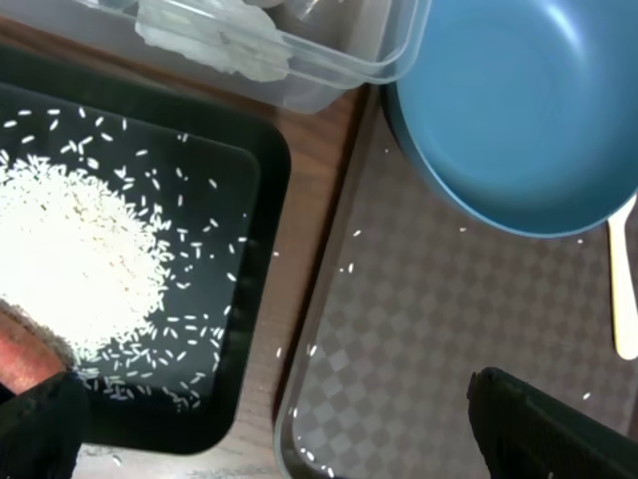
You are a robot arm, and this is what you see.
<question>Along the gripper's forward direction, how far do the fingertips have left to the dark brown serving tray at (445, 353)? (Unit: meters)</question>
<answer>About 0.168 meters.</answer>
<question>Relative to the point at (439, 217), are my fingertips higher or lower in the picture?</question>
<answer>Lower.</answer>
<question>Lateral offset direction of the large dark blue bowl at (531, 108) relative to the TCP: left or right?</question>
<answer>Right.</answer>
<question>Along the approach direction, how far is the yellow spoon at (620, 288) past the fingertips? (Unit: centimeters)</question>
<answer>About 21.4 centimeters.</answer>
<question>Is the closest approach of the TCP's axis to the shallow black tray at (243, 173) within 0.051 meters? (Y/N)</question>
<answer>Y.</answer>
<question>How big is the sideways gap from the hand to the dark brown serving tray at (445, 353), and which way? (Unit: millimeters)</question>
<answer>121 millimeters right.</answer>
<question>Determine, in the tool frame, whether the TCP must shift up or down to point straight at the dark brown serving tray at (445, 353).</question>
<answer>Down.</answer>
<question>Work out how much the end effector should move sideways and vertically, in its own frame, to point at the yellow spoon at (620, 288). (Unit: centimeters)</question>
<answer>27.1 centimeters right, then 10.8 centimeters down.</answer>
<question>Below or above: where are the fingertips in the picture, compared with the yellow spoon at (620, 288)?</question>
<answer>Below.</answer>
